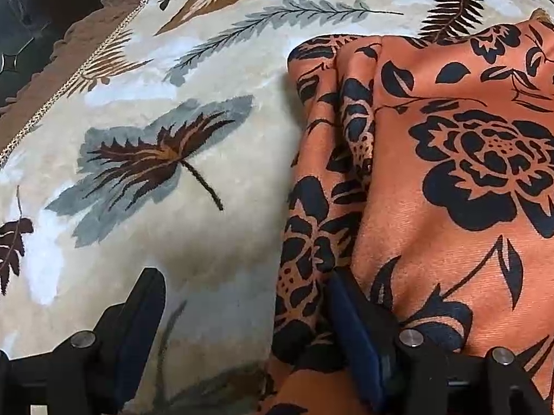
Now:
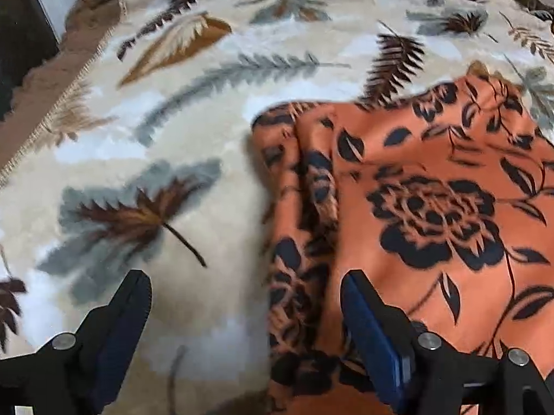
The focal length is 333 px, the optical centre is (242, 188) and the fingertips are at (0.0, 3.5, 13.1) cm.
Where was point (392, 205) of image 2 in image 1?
[442, 143]
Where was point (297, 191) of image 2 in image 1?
[329, 125]
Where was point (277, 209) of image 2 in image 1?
[305, 146]
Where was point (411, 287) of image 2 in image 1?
[457, 254]
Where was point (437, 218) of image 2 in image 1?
[498, 163]
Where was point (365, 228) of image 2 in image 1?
[405, 171]
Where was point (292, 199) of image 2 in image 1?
[322, 134]
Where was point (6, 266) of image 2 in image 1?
[19, 206]
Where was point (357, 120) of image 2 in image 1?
[406, 53]
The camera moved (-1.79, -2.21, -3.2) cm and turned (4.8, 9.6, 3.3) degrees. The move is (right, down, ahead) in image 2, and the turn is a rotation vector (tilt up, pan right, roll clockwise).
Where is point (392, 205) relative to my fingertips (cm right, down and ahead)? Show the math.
Same point in image 1: (442, 143)
Lens distortion: too large to triangulate
Depth ~ 15.1 cm
Right of the camera ~ 7.3 cm
Down from the camera ~ 0.8 cm
From the fingertips = (right, down, depth) - fingertips = (7.3, 0.8, 15.1) - (0.0, 3.5, 13.1) = (7.3, -2.7, 2.0) cm
Would the fingertips close on that exact spot? no
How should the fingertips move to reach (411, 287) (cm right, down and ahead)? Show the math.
Same point in image 1: (457, 254)
Lens distortion: too large to triangulate
Depth ~ 12.1 cm
Right of the camera ~ 7.0 cm
Down from the camera ~ 4.1 cm
From the fingertips = (right, down, depth) - fingertips = (7.0, 4.1, 12.1) - (0.0, 3.5, 13.1) = (7.0, 0.6, -1.0) cm
Would the fingertips close on that exact spot? no
